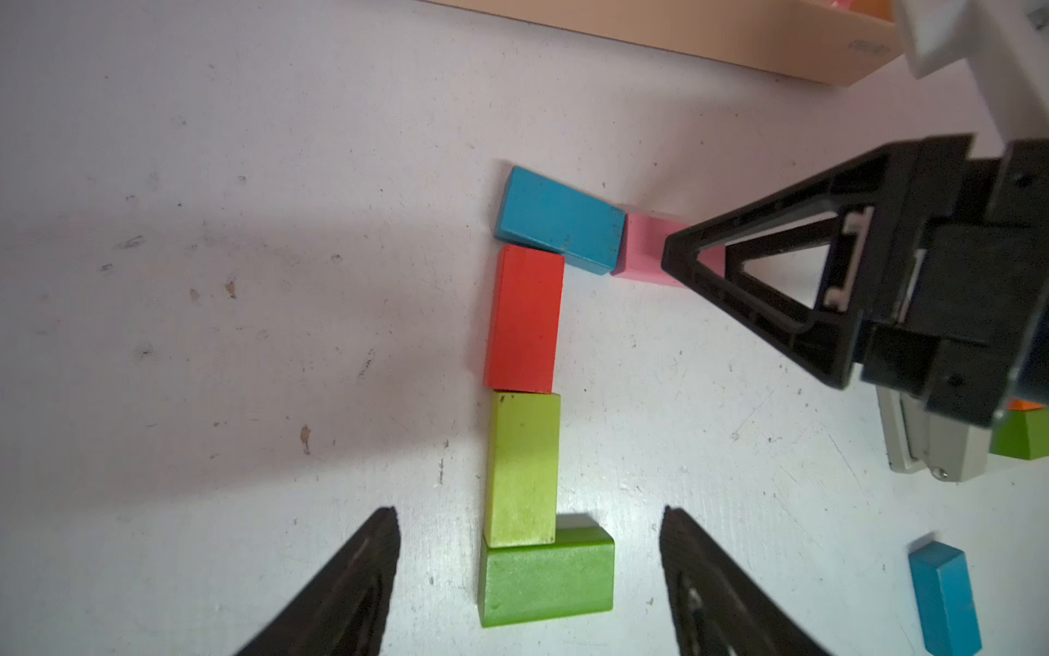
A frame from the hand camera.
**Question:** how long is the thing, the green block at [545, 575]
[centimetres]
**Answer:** 6.0 cm

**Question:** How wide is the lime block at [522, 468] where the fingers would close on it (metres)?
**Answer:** 0.031 m

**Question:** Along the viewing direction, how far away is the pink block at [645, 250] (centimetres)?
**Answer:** 17.9 cm

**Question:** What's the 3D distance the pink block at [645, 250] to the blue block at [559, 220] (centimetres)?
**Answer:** 4.6 cm

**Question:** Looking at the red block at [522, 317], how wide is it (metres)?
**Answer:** 0.030 m

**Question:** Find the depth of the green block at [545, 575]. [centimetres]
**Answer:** 15.6 cm

